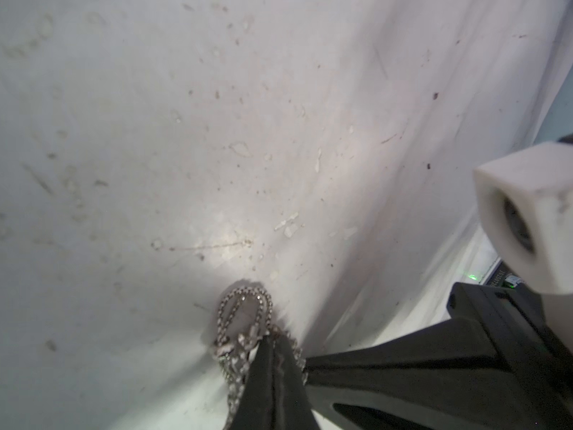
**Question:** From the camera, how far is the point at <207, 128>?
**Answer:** 7 cm.

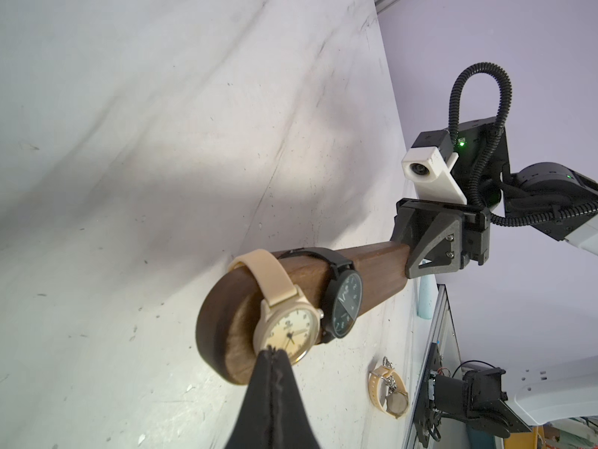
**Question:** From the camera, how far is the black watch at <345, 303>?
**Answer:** 15 cm.

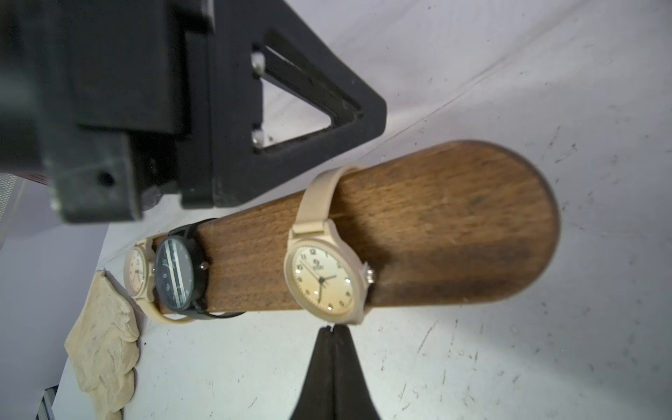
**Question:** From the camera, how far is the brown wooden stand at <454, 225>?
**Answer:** 7 cm.

